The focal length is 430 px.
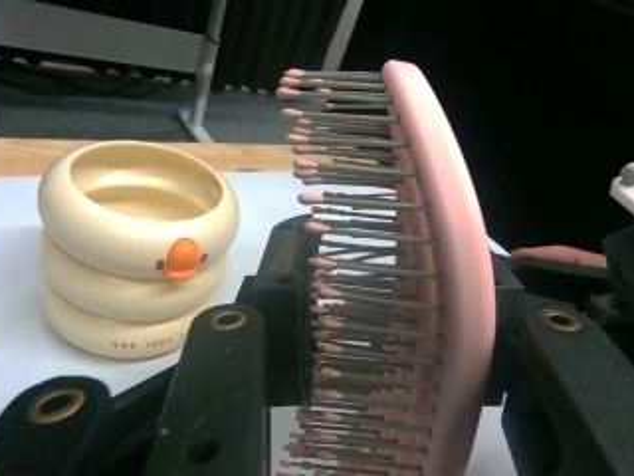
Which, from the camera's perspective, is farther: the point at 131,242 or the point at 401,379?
the point at 131,242

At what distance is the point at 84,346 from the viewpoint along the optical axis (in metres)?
0.24

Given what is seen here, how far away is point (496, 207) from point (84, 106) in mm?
1600

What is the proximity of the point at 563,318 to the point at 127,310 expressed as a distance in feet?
0.69

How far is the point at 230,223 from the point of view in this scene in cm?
24.0

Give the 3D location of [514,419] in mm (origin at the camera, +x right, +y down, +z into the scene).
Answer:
(35, 32, 75)

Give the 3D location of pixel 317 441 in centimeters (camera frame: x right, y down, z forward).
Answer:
(0.0, 4.5, 9.6)

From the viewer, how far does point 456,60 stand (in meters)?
1.26

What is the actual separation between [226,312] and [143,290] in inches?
6.44

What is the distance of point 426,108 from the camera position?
8.2 cm

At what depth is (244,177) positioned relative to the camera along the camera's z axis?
0.47m

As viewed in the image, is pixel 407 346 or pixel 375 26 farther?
pixel 375 26

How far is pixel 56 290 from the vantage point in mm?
238

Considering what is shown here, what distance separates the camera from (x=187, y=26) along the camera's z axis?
1.85 m

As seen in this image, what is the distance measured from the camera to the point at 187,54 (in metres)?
1.66

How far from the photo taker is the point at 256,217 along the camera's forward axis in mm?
420

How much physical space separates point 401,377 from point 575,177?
1.17 meters

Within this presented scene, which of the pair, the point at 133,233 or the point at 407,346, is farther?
the point at 133,233

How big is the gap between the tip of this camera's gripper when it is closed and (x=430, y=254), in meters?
0.04

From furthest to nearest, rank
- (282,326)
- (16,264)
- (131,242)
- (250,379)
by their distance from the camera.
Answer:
(16,264) > (131,242) > (282,326) > (250,379)

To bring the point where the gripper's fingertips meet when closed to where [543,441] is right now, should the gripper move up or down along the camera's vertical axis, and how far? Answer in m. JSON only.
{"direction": "down", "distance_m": 0.025}

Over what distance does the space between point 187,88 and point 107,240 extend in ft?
7.30

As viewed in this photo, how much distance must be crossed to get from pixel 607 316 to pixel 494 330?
12.3cm

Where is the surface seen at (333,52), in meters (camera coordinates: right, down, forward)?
(0.099, -1.077, 2.495)

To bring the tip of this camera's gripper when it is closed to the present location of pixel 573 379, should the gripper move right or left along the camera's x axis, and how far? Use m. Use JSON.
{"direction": "right", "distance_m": 0.022}

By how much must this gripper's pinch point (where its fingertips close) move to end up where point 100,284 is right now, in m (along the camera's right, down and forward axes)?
(-0.121, 0.016, 0.105)

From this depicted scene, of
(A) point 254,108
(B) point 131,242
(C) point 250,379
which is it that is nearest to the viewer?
(C) point 250,379
